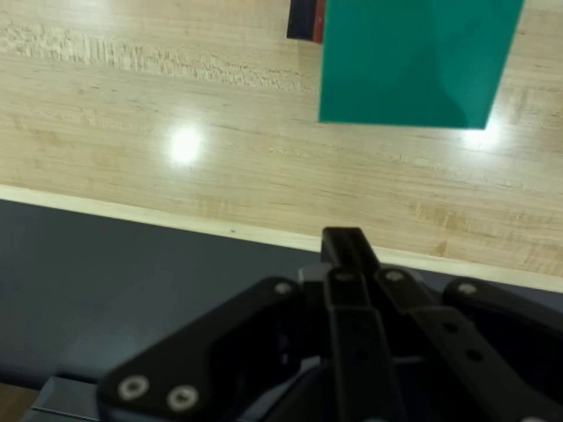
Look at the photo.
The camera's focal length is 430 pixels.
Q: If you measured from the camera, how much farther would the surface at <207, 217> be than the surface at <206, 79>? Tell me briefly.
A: by 7 cm
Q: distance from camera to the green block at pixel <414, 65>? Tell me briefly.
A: Roughly 11 cm from the viewpoint.
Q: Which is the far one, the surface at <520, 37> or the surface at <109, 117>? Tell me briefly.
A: The surface at <109, 117>.
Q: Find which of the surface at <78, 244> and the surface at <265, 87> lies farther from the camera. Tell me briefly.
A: The surface at <78, 244>, by depth.
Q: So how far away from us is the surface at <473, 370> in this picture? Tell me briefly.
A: About 8 cm.
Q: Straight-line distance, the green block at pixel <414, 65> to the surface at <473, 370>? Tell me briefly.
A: approx 7 cm
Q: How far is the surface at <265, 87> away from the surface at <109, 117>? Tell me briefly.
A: Just about 14 cm.
